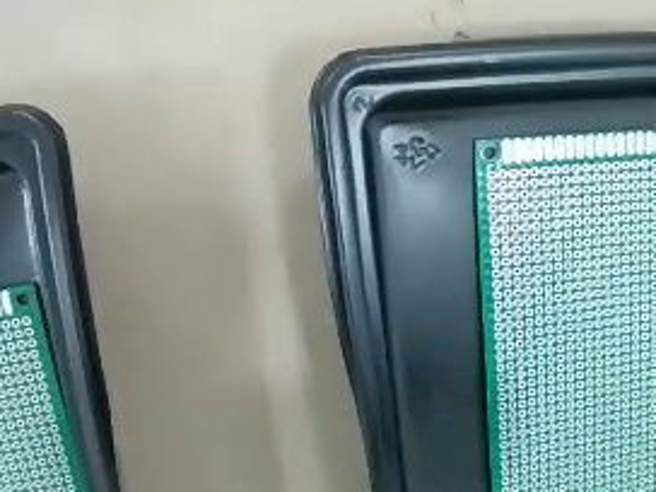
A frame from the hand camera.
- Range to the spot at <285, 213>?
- 187 mm.
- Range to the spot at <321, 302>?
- 191 mm.
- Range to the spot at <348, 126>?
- 163 mm.
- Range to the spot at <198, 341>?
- 190 mm.
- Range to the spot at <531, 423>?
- 203 mm.
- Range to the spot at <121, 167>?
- 181 mm.
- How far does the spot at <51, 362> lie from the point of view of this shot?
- 186 mm.
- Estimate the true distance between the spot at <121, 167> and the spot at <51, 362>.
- 45 mm.
